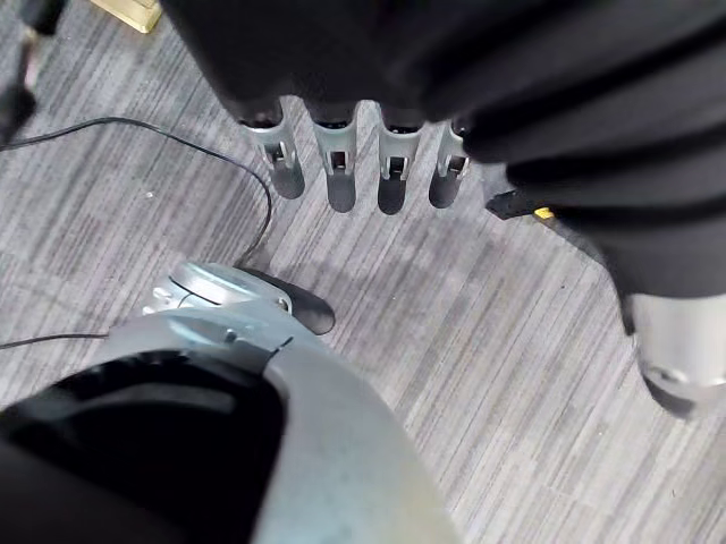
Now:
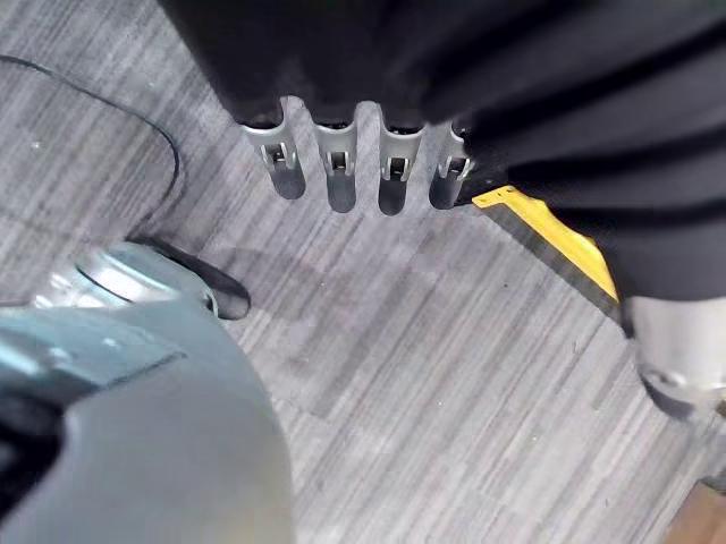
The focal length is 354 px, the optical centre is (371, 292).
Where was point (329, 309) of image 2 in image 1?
[401, 321]
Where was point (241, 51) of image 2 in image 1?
on the gripper
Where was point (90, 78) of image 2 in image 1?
[191, 132]
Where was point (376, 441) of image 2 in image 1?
[450, 442]
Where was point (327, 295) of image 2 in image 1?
[398, 308]
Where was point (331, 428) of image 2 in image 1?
[409, 432]
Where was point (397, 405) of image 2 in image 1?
[468, 406]
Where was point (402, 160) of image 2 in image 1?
on the gripper
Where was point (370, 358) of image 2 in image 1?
[441, 363]
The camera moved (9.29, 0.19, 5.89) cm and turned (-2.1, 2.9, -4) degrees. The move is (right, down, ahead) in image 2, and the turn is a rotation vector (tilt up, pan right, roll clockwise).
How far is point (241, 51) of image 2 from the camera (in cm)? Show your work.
Match in image 1: it moves with the camera, so can't triangulate
Estimated depth ≈ 6.9 cm
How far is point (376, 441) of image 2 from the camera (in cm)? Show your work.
Match in image 1: (450, 442)
Lens distortion: small
With the camera's turn undone = (450, 442) rotated by (2.1, -2.9, 4) degrees = (420, 430)
Disparity in x = 420 − 376 = 44 px
Pixels from centre = 420 − 371 = 49 px
Depth = (focal length × move right − pixels from centre × move ahead) ÷ disparity = (354 × 9.29 − 49 × 5.89) ÷ 44 = (3288.66 − 288.61) ÷ 44 = 3000.05 ÷ 44 = 68.2 cm
